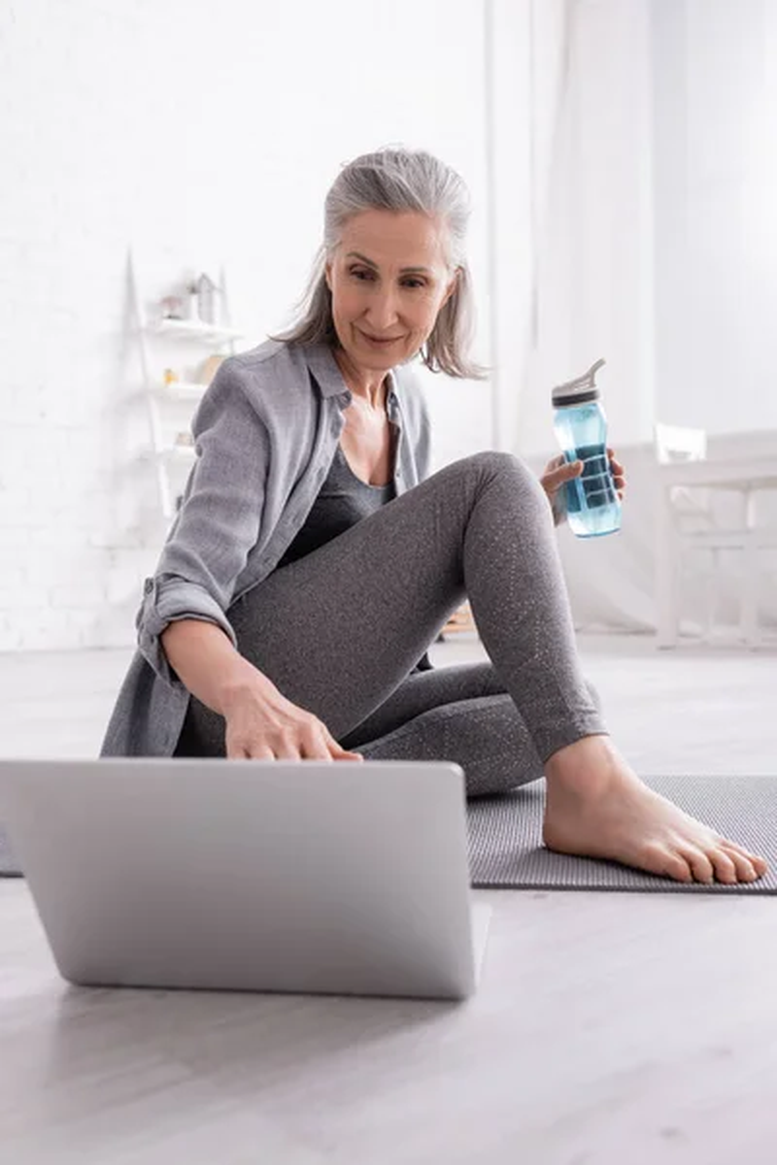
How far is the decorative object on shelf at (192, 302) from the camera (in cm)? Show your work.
Edges: (192, 283), (193, 321)
True size ≈ 14.1 cm
Apparent size = √((193 − 192)² + (321 − 283)²) = 38 px
Focal length ≈ 1250 px
Distance = focal length × true size ÷ apparent size = 1250 × 14.1 ÷ 38 = 463.8 cm
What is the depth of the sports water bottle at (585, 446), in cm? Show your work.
Edges: (578, 376), (596, 537)
True size ≈ 17.8 cm
Apparent size = √((596 − 578)² + (537 − 376)²) = 162 px
Distance = focal length × true size ÷ apparent size = 1250 × 17.8 ÷ 162 = 137.3 cm
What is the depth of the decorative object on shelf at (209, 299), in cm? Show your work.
Edges: (207, 275), (207, 324)
True size ≈ 18.3 cm
Apparent size = 324 − 275 = 49 px
Distance = focal length × true size ÷ apparent size = 1250 × 18.3 ÷ 49 = 466.8 cm
